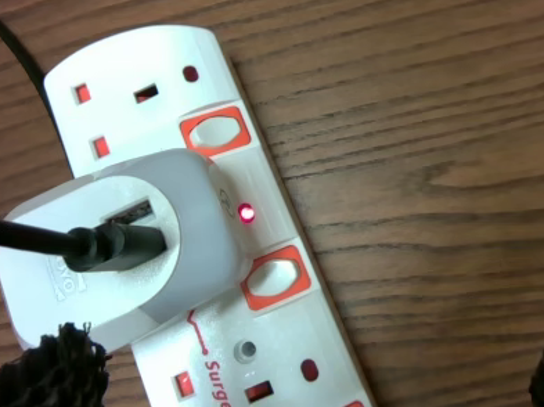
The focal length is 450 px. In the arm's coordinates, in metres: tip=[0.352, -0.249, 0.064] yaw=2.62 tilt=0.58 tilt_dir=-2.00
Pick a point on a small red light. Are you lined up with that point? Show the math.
Small red light: pixel (245, 209)
Where the gripper would land: (339, 322)
Error right in the image: about -0.032 m
Error up in the image: about 0.037 m
Image right, in the arm's axes = (cos(yaw), sin(yaw)) = (cos(2.62), sin(2.62)) = (-0.867, 0.498)
Image up, in the arm's axes = (-sin(yaw), cos(yaw)) = (-0.498, -0.867)
Move = error right * image right + error up * image up = -0.032 * (-0.867, 0.498) + 0.037 * (-0.498, -0.867) = (0.009, -0.048) m
Goal = tip + move = (0.352, -0.249) + (0.009, -0.048) = (0.361, -0.297) m
Distance to move = sqrt(0.009^2 + (-0.048)^2) = 0.049 m
Lined up (within 0.02 m)? 0.049 >= 0.02, so no
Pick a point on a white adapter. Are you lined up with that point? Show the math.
White adapter: pixel (126, 302)
Where the gripper would land: (339, 322)
Error right in the image: about -0.052 m
Error up in the image: about 0.009 m
Image right, in the arm's axes = (cos(yaw), sin(yaw)) = (cos(2.62), sin(2.62)) = (-0.867, 0.498)
Image up, in the arm's axes = (-sin(yaw), cos(yaw)) = (-0.498, -0.867)
Move = error right * image right + error up * image up = -0.052 * (-0.867, 0.498) + 0.009 * (-0.498, -0.867) = (0.041, -0.034) m
Goal = tip + move = (0.352, -0.249) + (0.041, -0.034) = (0.393, -0.283) m
Distance to move = sqrt(0.041^2 + (-0.034)^2) = 0.053 m
Lined up (within 0.02 m)? 0.053 >= 0.02, so no
